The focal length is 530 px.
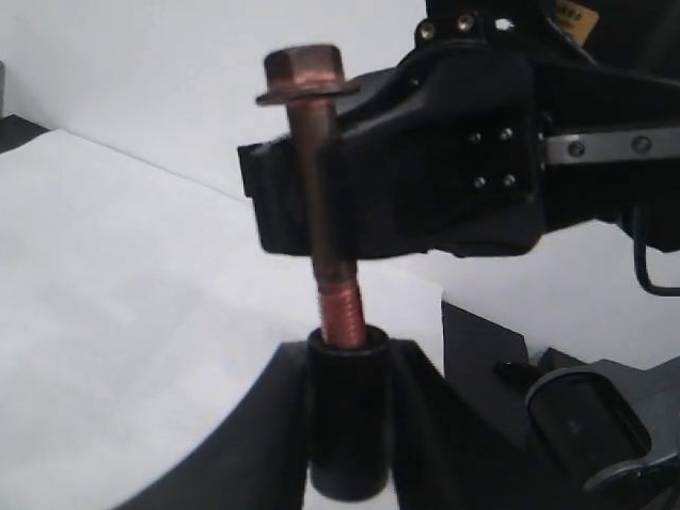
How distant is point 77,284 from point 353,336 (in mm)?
487

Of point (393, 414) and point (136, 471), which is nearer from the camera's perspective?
point (393, 414)

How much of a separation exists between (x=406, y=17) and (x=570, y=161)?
0.459 metres

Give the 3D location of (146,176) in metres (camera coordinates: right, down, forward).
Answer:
(-0.258, -0.105, 0.703)

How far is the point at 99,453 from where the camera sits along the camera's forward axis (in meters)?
0.397

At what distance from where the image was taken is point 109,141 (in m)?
0.716

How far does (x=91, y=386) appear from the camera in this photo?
0.436m

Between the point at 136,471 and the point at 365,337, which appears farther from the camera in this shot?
the point at 136,471

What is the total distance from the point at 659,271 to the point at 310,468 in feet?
1.949

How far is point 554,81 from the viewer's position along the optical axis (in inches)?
5.24

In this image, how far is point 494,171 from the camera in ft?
0.427

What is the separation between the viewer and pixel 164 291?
1.800ft

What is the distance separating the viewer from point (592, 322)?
2.134 ft

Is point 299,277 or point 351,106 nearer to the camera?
point 351,106

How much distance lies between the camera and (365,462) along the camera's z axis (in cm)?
10.5

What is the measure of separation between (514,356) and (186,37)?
0.557 m

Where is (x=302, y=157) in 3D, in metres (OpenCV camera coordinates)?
(-0.007, -0.018, 0.094)
